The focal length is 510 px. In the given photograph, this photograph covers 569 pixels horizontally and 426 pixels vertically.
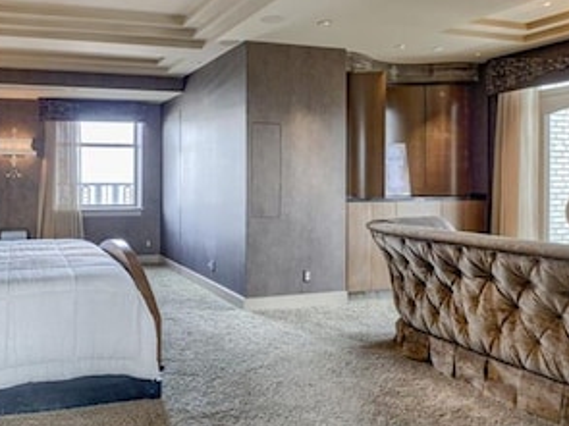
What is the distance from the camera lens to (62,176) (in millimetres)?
7329

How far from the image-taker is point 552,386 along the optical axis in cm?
324

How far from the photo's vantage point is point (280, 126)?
18.4 feet

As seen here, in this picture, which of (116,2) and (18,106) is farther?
(18,106)

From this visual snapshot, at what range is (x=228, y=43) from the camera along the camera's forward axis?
215 inches

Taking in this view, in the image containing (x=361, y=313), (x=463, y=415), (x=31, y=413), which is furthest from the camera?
(x=361, y=313)

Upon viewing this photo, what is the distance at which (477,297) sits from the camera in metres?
3.49

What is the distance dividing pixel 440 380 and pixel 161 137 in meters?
5.81

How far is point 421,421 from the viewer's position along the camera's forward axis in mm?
3126

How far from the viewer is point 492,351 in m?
3.54

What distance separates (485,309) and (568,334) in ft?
1.52

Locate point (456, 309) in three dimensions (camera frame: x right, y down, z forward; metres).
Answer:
(1.03, 0.61, 3.71)

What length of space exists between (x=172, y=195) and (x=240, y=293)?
8.99 ft

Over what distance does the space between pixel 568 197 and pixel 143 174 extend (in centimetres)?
554

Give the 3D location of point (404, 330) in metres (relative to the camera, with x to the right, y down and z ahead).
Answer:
(0.84, 0.90, 4.34)

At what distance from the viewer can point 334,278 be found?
6029 millimetres

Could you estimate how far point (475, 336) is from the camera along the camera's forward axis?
3.61 meters

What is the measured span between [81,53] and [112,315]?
3.91 meters

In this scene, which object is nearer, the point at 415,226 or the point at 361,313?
the point at 415,226

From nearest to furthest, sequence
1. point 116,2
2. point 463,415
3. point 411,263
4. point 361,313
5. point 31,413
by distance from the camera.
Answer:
point 31,413, point 463,415, point 411,263, point 116,2, point 361,313

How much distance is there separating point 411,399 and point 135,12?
4173 mm

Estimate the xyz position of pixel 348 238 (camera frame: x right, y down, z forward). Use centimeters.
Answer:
(63, 27, 619)
